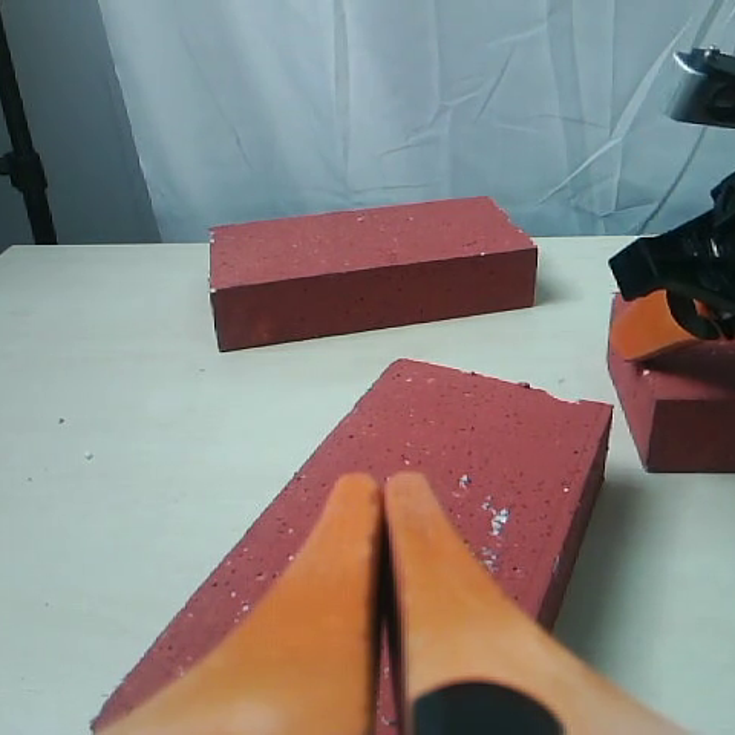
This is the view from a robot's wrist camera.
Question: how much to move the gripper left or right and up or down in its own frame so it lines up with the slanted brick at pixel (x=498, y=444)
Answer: Go 57 mm right and 102 mm down.

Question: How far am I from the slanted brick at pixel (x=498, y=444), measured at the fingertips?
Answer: About 243 mm straight-line.

